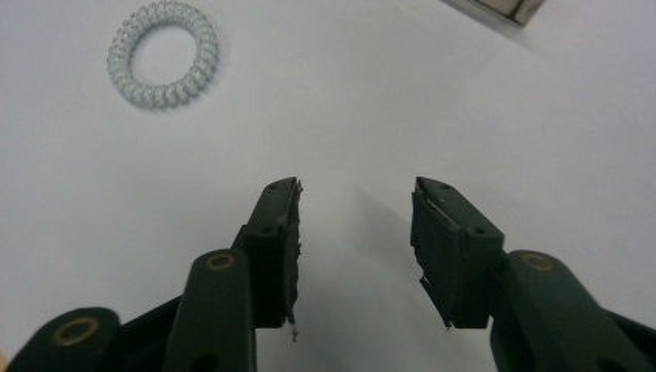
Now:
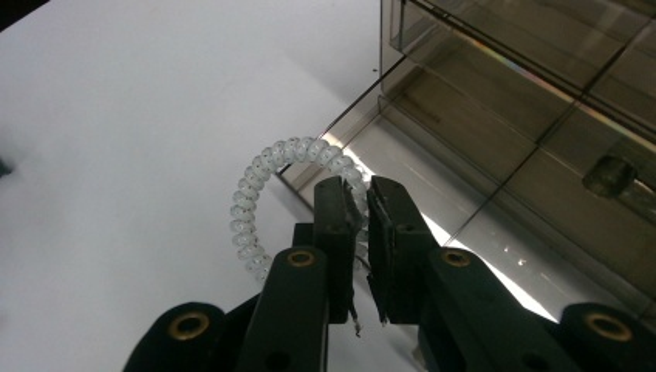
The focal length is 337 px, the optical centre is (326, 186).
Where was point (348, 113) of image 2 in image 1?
out of view
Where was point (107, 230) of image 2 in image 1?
out of view
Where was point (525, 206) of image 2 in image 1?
out of view
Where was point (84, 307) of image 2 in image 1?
out of view
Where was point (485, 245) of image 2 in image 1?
out of view
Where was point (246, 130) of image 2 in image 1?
out of view
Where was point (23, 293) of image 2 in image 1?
out of view
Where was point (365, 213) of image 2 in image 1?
moved
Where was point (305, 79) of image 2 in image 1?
out of view
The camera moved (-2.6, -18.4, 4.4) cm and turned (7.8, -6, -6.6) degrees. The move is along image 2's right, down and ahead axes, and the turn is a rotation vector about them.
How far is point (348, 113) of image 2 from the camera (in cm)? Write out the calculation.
In image 1: out of view, so can't triangulate
Depth by eye ~ 16.4 cm
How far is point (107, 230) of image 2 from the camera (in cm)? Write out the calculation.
In image 1: out of view, so can't triangulate
Depth by eye ~ 19.0 cm
